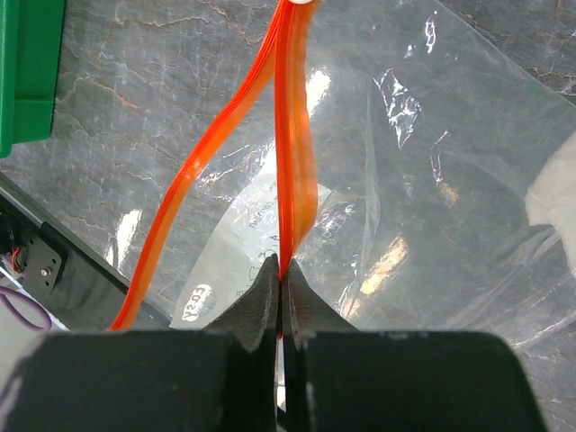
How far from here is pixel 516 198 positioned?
0.802ft

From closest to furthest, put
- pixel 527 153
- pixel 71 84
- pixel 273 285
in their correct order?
pixel 273 285, pixel 527 153, pixel 71 84

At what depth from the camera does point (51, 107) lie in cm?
36.7

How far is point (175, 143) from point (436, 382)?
0.33 metres

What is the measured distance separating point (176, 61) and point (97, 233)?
21.7cm

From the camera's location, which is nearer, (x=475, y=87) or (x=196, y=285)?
(x=475, y=87)

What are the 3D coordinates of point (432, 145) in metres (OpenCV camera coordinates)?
(0.106, -0.052, 0.255)

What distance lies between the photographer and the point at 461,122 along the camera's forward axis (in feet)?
0.80

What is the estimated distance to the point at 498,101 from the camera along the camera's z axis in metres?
0.23

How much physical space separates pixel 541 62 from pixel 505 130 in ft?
0.14

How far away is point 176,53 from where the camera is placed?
0.31m

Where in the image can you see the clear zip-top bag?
(432, 180)

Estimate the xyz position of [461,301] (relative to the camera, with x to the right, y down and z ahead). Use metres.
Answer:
(0.139, 0.067, 0.277)

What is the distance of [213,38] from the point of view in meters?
0.29

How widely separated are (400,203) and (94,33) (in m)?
0.32

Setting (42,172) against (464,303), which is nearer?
(464,303)

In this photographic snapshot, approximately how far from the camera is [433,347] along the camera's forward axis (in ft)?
0.11

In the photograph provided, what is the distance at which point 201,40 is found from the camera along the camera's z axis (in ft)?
0.97
